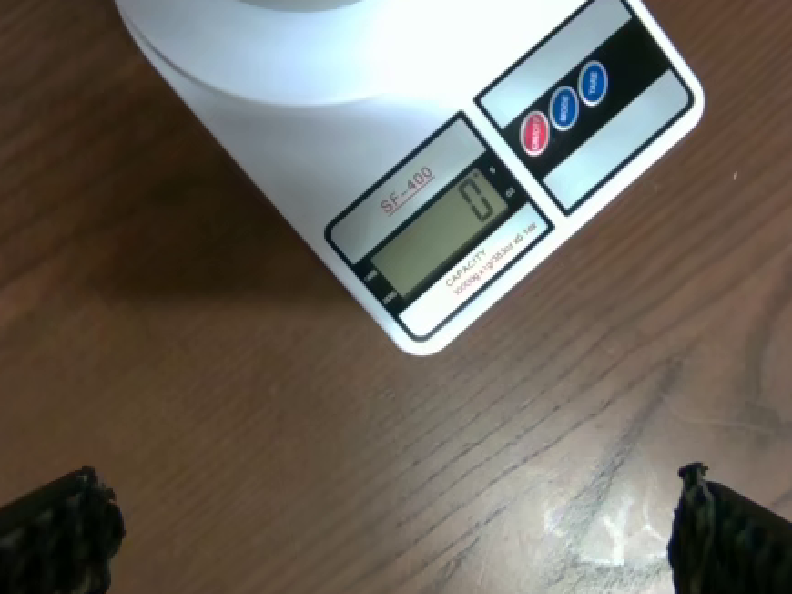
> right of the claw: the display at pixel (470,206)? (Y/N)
Y
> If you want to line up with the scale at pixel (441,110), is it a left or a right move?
right
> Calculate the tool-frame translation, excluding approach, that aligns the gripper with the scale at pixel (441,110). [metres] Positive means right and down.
(0.015, -0.041)
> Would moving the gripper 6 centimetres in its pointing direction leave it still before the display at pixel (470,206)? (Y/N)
Y
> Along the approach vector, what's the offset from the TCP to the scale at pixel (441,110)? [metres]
0.152
